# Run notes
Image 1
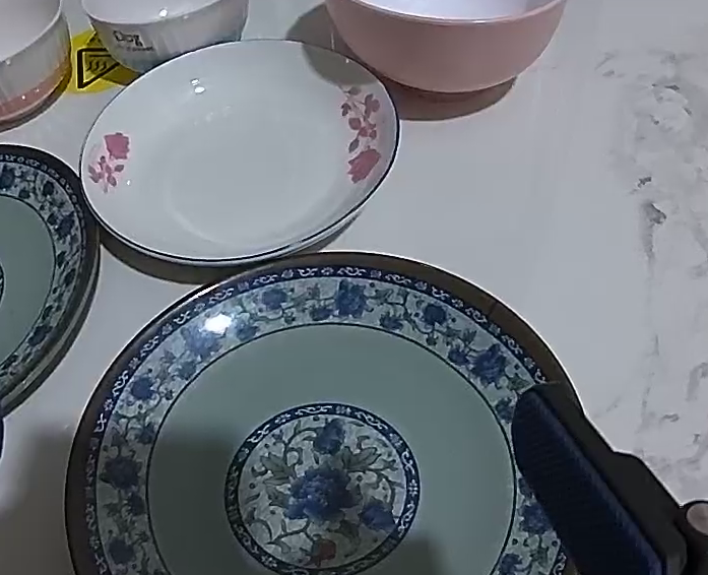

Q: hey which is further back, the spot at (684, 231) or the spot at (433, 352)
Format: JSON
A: {"estimate": "spot at (684, 231)"}
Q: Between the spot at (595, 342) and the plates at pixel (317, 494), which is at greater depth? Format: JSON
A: {"estimate": "spot at (595, 342)"}
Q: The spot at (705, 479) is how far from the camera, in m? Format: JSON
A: {"estimate_m": 0.229}
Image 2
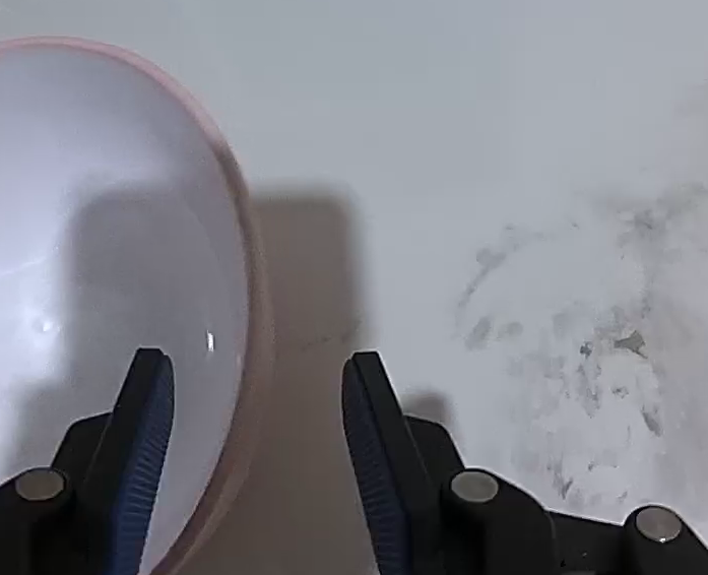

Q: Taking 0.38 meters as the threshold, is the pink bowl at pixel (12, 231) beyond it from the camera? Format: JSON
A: {"estimate": false}
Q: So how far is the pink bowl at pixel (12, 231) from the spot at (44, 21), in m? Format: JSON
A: {"estimate_m": 0.136}
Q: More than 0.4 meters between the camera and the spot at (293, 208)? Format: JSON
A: {"estimate": false}
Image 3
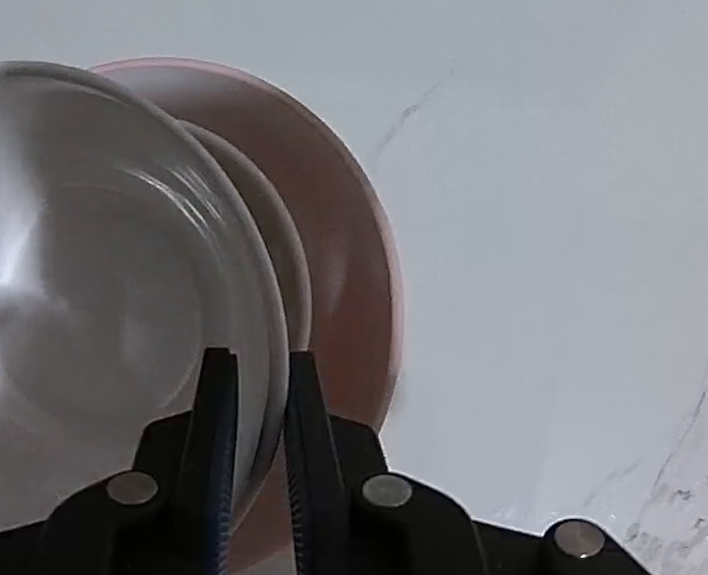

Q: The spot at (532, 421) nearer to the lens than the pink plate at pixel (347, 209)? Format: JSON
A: {"estimate": false}
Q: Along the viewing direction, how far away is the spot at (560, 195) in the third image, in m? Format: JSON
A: {"estimate_m": 0.238}
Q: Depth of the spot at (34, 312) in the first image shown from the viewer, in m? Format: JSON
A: {"estimate_m": 0.273}
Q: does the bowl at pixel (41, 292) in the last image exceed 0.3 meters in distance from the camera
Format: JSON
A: {"estimate": false}
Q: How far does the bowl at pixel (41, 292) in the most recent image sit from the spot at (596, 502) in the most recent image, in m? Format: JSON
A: {"estimate_m": 0.204}
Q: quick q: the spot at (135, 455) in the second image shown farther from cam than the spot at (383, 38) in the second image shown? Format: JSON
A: {"estimate": false}
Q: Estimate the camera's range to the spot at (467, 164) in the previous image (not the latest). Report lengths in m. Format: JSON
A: {"estimate_m": 0.198}
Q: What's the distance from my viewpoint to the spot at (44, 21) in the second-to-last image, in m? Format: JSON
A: {"estimate_m": 0.246}
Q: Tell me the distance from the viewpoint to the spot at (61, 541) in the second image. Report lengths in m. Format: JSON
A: {"estimate_m": 0.070}
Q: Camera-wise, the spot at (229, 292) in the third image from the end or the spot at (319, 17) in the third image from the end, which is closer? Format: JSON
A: {"estimate": "spot at (229, 292) in the third image from the end"}
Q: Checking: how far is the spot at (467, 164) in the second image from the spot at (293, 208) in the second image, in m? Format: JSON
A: {"estimate_m": 0.059}
